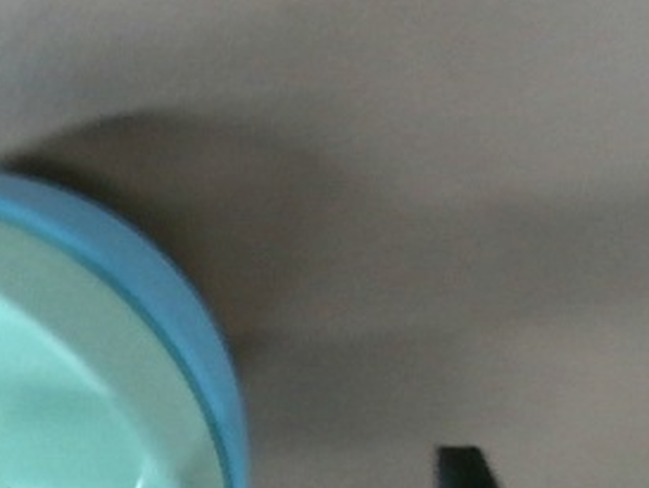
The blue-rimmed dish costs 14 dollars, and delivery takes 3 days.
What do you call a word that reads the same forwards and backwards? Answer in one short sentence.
It is called a palindrome.

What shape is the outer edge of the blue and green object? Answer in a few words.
Round, like a circle

What is the true 3D distance from the surface at 148,310 to the blue bowl at 203,341 (millimeters)? Number only.
16

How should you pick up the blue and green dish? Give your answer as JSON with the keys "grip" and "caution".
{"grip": "pinch the rim gently from above", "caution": "keep it level in case there is something in it"}

Estimate the distance between the camera and the surface at 276,417. Report lengths in millimeters. Number only.
249

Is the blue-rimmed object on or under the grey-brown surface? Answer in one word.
On

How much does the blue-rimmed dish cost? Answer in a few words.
14 dollars

